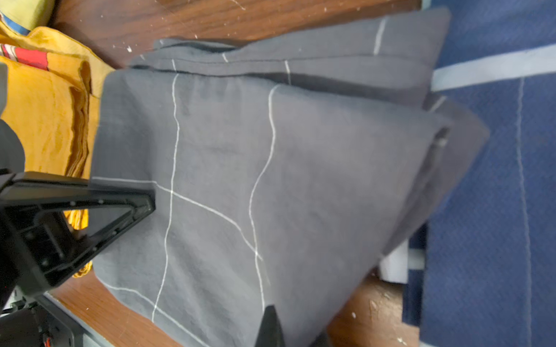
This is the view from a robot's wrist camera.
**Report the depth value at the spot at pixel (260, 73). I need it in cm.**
That's 14.4 cm.

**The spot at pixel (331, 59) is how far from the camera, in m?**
Somewhere near 0.124 m.

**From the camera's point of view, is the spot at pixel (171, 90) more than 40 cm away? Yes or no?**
No

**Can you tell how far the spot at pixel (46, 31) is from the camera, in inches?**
The camera is 10.1 in from the spot at pixel (46, 31).

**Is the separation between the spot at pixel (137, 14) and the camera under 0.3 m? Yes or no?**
Yes

